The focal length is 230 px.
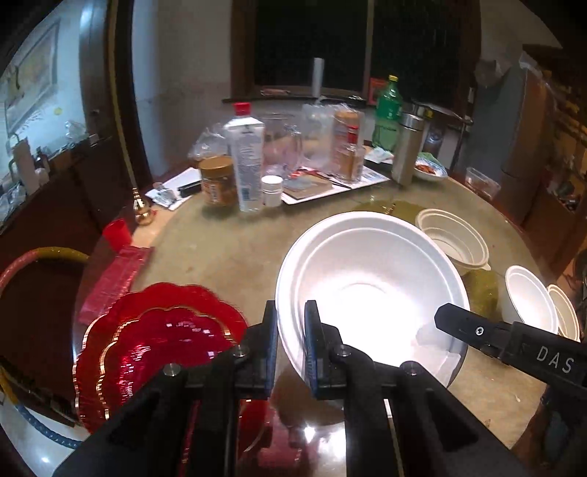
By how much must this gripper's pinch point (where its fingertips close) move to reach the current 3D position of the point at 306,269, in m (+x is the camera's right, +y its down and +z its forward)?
(0.010, -0.022, 0.004)

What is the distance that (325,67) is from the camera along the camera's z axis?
3.879 feet

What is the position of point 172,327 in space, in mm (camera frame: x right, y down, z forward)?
(-123, 83, 203)

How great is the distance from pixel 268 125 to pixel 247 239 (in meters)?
0.23

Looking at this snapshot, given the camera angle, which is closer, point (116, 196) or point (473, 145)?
point (116, 196)

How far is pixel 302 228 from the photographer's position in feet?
1.35

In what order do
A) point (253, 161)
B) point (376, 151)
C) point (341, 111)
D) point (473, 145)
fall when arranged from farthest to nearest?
1. point (473, 145)
2. point (376, 151)
3. point (341, 111)
4. point (253, 161)

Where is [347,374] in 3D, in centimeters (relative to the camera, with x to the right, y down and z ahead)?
(2.0, 4.4, 6.8)

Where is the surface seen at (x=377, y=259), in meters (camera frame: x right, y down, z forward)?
(0.066, 0.009, 0.164)

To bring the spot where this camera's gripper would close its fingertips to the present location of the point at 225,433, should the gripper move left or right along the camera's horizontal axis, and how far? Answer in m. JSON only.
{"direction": "left", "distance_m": 0.017}

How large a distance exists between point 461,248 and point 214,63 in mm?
1663

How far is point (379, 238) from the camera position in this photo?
0.16 metres

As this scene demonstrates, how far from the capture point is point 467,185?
2.172 feet

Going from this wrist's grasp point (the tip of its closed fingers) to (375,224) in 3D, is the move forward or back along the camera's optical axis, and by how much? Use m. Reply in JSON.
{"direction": "forward", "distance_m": 0.024}

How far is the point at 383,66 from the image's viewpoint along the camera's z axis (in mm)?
1120

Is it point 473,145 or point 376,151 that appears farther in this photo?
point 473,145

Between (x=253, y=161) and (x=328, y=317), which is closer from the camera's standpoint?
(x=328, y=317)

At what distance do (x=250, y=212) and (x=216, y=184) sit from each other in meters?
0.09

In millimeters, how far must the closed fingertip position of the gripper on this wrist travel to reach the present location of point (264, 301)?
171

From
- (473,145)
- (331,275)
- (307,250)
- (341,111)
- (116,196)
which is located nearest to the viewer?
(307,250)

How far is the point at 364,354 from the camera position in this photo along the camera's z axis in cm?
7.5

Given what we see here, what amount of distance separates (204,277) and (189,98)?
155.4cm

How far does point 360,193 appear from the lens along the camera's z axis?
0.51 m

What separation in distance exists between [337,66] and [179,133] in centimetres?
125.3

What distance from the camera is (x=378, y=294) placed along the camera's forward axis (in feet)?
0.54

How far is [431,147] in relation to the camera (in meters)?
1.17

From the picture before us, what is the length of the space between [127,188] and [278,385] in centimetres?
157.2
